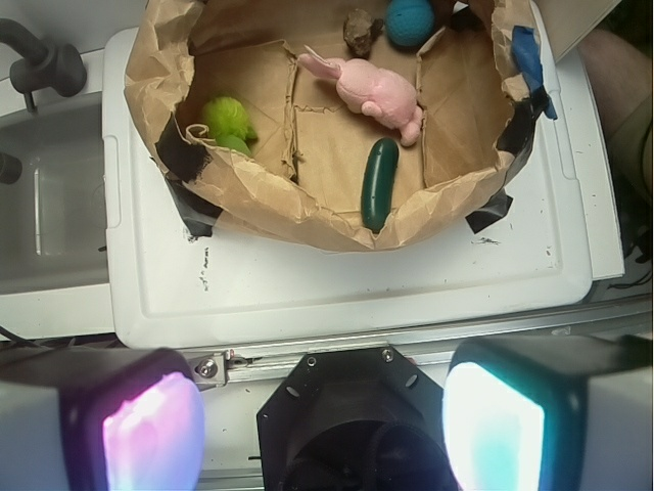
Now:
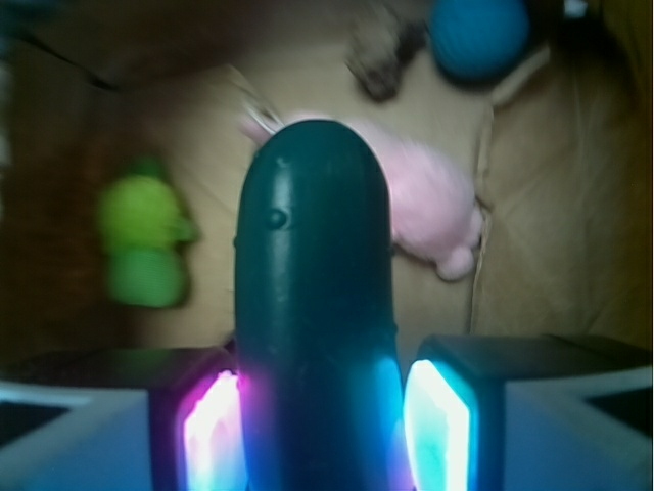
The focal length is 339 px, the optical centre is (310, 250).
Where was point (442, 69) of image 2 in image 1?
[393, 43]
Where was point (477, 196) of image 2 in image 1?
[418, 101]
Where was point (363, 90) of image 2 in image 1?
[351, 53]
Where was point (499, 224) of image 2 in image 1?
[430, 117]
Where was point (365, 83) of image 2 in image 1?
[353, 48]
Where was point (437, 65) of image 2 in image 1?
[390, 42]
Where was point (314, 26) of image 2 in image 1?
[321, 21]
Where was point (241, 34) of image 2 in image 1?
[280, 24]
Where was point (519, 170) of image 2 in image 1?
[437, 91]
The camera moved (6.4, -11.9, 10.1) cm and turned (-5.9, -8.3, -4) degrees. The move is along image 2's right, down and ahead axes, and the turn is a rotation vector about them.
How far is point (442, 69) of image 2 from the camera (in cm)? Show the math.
Match in image 1: (393, 43)
Lens distortion: too large to triangulate
Depth by eye ≈ 15.6 cm
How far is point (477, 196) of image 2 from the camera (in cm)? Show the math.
Match in image 1: (418, 101)
Lens distortion: small
With the camera's turn undone = (418, 101) rotated by (5.9, 8.3, 4) degrees = (496, 57)
Disparity in y = 57 − 196 = -139 px
Pixels from centre = 57 − 250 = -193 px
Depth = (focal length × move down − pixels from centre × move ahead) ÷ disparity = (339 × (-11.9) − (-193) × 10.1) ÷ (-139) = (-4034.1 − (-1949.3)) ÷ (-139) = -2084.8 ÷ (-139) = 15.0 cm
